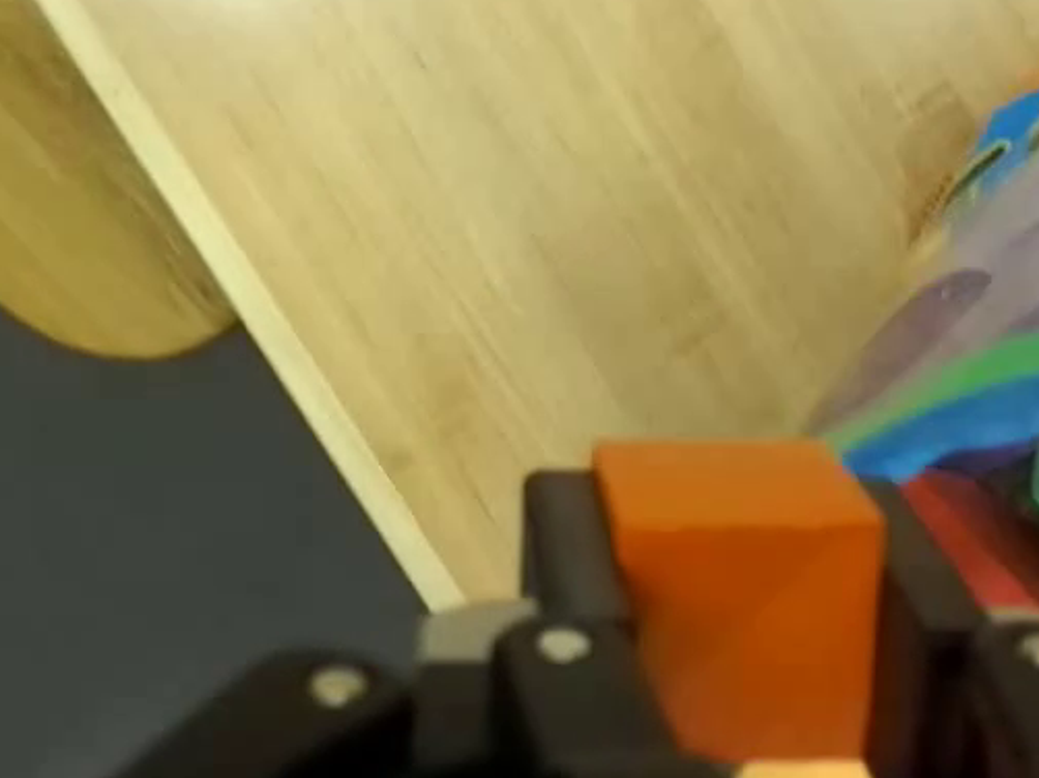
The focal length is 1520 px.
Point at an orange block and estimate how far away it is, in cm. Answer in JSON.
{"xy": [744, 516], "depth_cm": 14.9}
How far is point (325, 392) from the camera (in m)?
0.622
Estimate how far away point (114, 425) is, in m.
2.020
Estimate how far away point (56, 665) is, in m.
2.210
